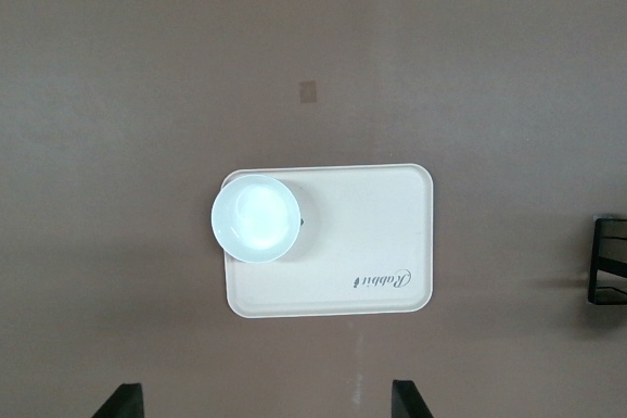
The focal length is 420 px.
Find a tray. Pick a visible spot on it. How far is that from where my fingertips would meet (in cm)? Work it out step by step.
Where the fingertips would meet: pixel (269, 389), depth ≈ 16.4 cm
Tray: pixel (357, 238), depth ≈ 62.0 cm
Ahead = object depth - fingertip depth = 62.0 - 16.4 = 45.6 cm
Right of the fingertips ≈ 10.0 cm
Down from the fingertips ≈ -5.1 cm
Total distance = √(ahead² + right² + down²) = √(45.6² + 10.0² + (-5.1)²) = 47.0 cm
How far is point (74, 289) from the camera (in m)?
0.63
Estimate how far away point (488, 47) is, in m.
0.59
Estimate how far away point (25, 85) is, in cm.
58.9
